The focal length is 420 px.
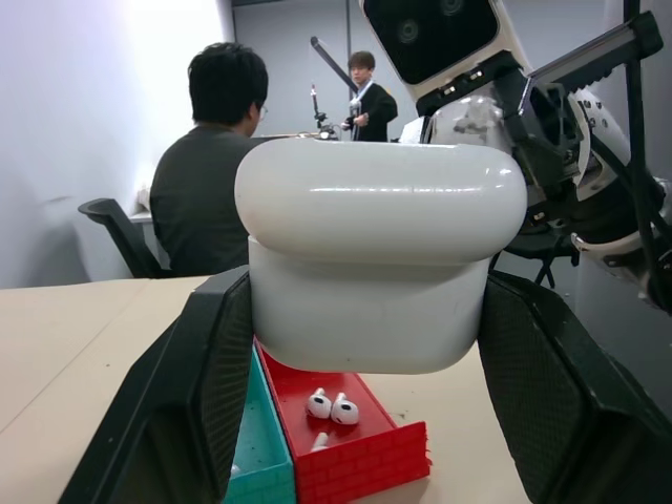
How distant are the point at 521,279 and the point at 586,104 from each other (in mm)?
151

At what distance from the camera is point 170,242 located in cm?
94.7

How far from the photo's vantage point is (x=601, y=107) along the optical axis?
0.210 meters

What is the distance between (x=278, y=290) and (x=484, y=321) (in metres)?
0.046

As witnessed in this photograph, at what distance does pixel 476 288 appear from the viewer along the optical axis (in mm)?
86

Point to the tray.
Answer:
[347,437]

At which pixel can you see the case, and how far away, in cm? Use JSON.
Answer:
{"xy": [373, 268], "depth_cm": 8.3}

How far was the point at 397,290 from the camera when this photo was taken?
84mm

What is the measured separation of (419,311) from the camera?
0.279 ft

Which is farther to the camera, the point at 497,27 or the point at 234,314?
the point at 497,27

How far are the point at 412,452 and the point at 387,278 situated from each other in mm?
187

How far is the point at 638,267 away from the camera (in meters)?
0.241

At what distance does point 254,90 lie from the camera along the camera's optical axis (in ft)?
3.015

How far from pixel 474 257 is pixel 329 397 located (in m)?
0.267

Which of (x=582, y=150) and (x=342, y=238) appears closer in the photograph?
(x=342, y=238)

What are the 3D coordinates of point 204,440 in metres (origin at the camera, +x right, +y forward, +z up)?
(-0.019, 0.062, -0.028)

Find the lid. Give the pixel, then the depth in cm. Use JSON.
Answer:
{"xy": [379, 193], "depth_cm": 7.5}

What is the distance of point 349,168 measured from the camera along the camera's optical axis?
7.7 centimetres

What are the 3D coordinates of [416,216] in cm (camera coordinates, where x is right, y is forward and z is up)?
(1.5, 7.4, 0.7)

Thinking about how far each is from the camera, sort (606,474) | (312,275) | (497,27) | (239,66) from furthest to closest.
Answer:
(239,66) > (497,27) > (312,275) > (606,474)
